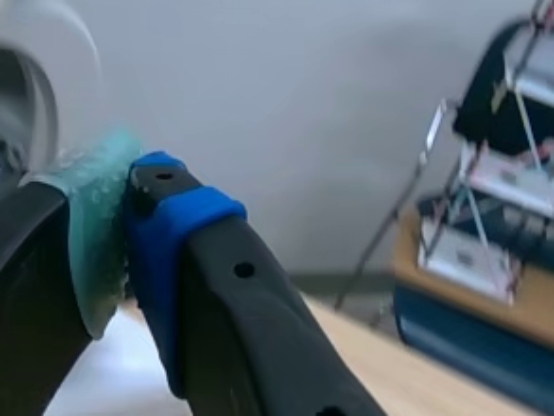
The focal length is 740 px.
Is it pixel (84, 292) or pixel (490, 229) that's closer to the camera? Answer in a sentence.
=> It looks like pixel (84, 292) is nearer.
Say how far pixel (490, 229) is from pixel (154, 46). Report lengths in feet. Tell me briefly.
=> Estimated: 2 ft.
Quick one: depth of pixel (335, 301)? Report lengths in feet. Tell me briefly.
=> Looks like 6 ft.
Quick one: depth of pixel (154, 46)? Report lengths in feet. Tell me briefly.
=> Approximately 4 ft.
Which sits further from the lens, pixel (210, 339) or pixel (471, 129)? Answer in a sentence.
=> That would be pixel (471, 129).
Using depth, how far is pixel (335, 301) from pixel (50, 31)? Report lengths in feet. Tell me briefly.
=> roughly 5 ft
Now find how far pixel (84, 292) is from pixel (471, 129). Report lengths in feet. Tell me briefly.
=> About 4 ft.
Could you estimate how far pixel (50, 31) is from the camera? Report lengths in feet. Tell me briefly.
=> 1 ft from the camera.
